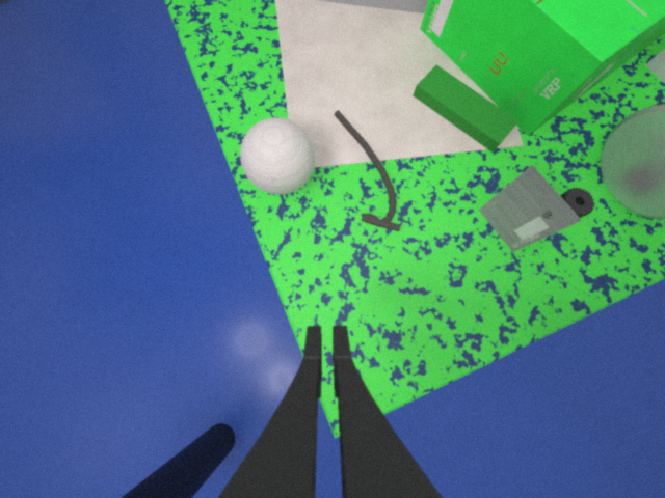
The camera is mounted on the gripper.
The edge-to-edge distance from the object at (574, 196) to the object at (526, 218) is 0.024 m.
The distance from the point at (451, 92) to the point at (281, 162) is 0.172 m.
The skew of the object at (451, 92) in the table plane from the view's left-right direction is 41°.
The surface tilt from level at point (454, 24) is 90°.
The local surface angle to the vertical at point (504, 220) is 0°.
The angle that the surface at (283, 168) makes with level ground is 49°.
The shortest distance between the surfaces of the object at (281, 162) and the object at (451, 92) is 0.114 m.
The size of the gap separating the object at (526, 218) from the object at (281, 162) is 0.140 m.
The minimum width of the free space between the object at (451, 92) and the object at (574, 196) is 0.067 m.
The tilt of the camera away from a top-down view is 15°.
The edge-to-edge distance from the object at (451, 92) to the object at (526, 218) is 0.037 m.
